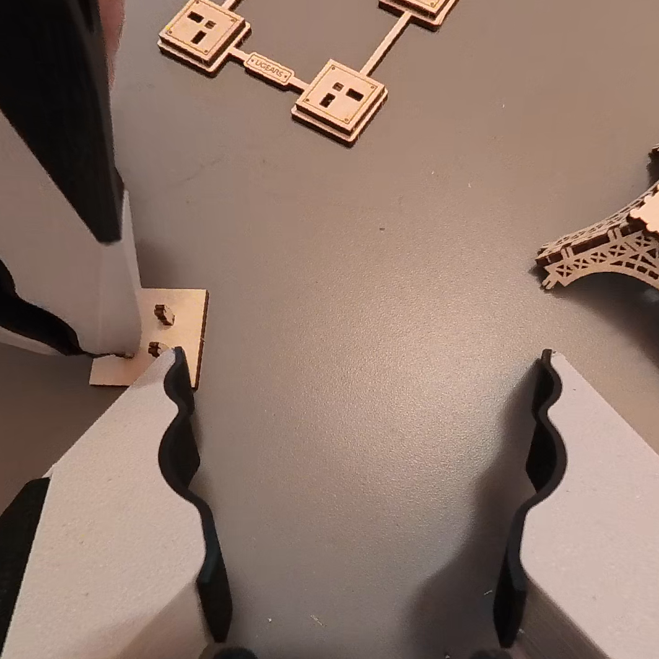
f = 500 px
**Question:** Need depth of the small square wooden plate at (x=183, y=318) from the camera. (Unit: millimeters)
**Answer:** 161

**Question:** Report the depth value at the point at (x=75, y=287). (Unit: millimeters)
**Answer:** 106

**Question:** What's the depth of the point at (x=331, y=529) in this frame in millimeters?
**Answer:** 134

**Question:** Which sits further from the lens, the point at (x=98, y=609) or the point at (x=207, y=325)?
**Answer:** point at (x=207, y=325)

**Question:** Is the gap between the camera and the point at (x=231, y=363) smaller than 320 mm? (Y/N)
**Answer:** Y

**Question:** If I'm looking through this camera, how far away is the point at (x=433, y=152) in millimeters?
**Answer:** 178

